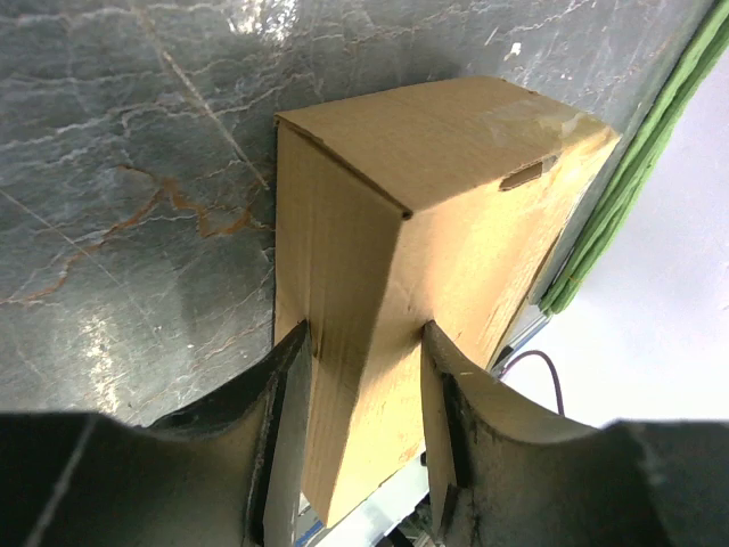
Could you figure out which of the surface at (663, 161) and the surface at (433, 475) is farther away? -> surface at (663, 161)
The surface at (302, 295): less than 25 cm from camera? (yes/no) -> Yes
Which is the closer of the two, the surface at (371, 41) or the surface at (172, 380)? -> surface at (371, 41)
